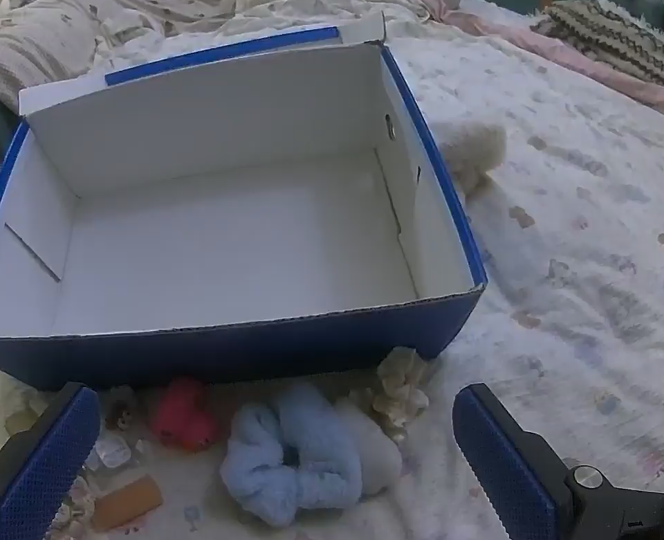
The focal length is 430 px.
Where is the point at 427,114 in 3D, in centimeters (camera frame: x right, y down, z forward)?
(13.9, -21.9, 56.8)

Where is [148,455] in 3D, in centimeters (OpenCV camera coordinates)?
(-12.1, 12.7, 24.8)

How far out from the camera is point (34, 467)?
6.4cm

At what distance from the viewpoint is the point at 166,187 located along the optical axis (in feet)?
1.301

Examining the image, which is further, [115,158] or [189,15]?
[189,15]

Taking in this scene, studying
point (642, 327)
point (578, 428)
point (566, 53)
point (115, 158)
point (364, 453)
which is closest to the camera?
point (364, 453)

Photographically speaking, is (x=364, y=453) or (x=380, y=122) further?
(x=380, y=122)

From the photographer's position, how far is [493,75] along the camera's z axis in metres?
0.695

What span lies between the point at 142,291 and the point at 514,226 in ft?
1.127

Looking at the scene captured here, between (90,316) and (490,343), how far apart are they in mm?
328

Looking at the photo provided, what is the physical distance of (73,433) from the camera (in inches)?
3.29

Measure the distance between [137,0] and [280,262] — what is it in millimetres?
1257

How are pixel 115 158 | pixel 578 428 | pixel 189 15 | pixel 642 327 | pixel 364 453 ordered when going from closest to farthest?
pixel 364 453, pixel 578 428, pixel 642 327, pixel 115 158, pixel 189 15

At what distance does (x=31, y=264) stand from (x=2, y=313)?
0.205 ft

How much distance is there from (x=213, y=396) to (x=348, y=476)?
0.391 feet

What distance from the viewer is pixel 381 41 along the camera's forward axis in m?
0.312

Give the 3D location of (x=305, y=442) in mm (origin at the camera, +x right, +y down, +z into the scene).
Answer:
(-13, 95, 221)

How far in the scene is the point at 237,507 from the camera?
225 millimetres

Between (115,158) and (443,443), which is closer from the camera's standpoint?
(443,443)

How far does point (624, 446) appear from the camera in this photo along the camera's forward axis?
0.224 metres

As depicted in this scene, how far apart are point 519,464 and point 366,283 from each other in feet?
0.865

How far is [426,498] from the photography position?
224mm

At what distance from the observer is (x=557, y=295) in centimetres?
32.5
